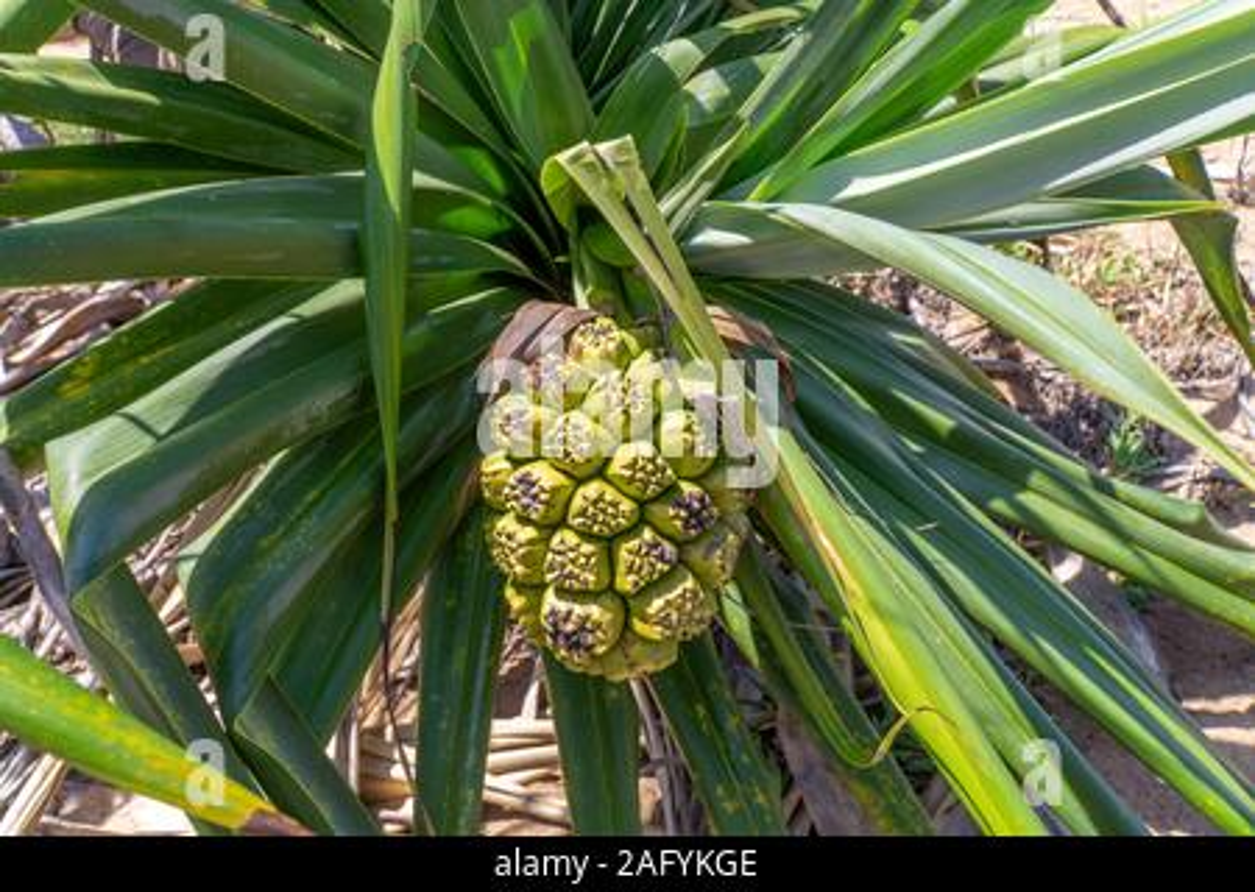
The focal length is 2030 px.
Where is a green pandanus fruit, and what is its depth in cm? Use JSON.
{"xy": [612, 505], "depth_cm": 107.5}
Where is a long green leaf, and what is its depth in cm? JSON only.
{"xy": [458, 681], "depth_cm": 124.7}
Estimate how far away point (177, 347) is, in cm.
122.0
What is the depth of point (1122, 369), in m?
0.991
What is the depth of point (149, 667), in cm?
98.9
